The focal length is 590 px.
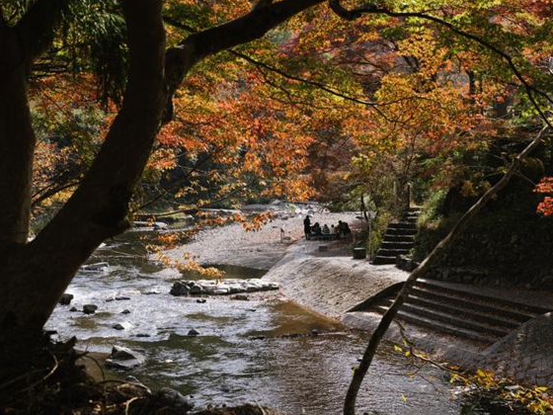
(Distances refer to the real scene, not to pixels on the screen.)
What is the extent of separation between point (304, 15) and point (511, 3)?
520 cm

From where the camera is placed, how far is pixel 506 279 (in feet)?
46.8

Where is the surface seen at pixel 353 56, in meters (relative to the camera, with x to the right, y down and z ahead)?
(2.47, -4.85, 18.83)

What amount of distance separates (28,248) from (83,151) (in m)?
5.58

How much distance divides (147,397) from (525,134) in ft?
42.4

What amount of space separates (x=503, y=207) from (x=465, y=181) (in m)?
2.93

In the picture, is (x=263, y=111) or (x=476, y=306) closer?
(x=263, y=111)

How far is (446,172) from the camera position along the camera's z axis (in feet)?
49.6

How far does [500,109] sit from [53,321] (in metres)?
15.5

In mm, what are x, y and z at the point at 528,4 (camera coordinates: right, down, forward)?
(6232, -5021, 14112)

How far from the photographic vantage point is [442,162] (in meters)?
16.8

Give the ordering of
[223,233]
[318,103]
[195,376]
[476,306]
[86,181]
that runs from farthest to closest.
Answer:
[223,233], [476,306], [195,376], [318,103], [86,181]

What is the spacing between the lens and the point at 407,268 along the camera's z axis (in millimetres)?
16958

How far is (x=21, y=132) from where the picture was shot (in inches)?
156

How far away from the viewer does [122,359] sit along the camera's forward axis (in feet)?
38.8

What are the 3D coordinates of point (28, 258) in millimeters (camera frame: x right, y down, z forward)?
(-1471, 302, 3642)

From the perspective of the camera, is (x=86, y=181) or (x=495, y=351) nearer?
(x=86, y=181)

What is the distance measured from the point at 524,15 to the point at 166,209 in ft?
115

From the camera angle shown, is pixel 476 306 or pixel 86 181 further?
pixel 476 306

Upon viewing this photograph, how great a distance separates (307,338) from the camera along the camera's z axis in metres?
13.4

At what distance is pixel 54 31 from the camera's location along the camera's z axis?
14.6ft

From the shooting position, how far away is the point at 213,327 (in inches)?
581

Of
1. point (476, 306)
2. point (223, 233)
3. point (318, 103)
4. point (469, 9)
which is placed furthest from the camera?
point (223, 233)
